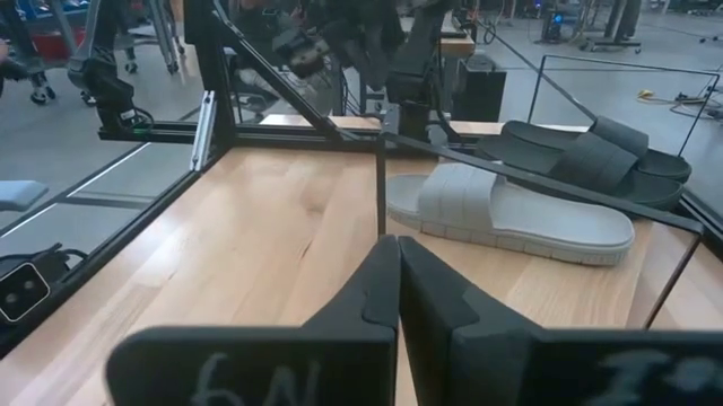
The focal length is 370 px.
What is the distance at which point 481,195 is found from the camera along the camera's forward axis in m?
0.354

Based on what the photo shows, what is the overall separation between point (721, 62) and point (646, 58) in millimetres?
587

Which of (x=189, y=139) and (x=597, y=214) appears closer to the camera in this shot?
(x=597, y=214)

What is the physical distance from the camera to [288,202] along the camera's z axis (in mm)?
543

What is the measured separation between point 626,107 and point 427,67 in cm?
344.9

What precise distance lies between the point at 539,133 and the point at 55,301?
2.104ft

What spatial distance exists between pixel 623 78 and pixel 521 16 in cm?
166.4

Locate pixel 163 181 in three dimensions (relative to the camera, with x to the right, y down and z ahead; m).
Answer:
(-1.330, -0.152, 2.485)

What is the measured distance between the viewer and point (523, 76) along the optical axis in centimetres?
399.6

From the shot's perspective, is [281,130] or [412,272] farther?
[281,130]

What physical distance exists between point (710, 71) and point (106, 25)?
475.4 centimetres

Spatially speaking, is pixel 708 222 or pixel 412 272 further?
pixel 708 222

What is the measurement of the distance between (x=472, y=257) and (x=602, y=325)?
0.117m

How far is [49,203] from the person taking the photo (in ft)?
7.338

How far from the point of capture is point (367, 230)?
1.576 ft

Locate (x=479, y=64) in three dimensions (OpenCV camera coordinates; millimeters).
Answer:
(826, -946, 2491)

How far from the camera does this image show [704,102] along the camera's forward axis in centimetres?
307.6

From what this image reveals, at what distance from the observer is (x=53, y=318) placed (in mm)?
364

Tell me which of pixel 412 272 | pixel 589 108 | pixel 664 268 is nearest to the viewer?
pixel 412 272

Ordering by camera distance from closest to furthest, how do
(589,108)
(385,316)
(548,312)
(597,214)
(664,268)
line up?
1. (385,316)
2. (548,312)
3. (597,214)
4. (664,268)
5. (589,108)

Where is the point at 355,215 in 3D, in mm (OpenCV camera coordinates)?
(-5, 18, 509)

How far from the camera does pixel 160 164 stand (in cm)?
274.9

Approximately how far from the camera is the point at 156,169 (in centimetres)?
265.2
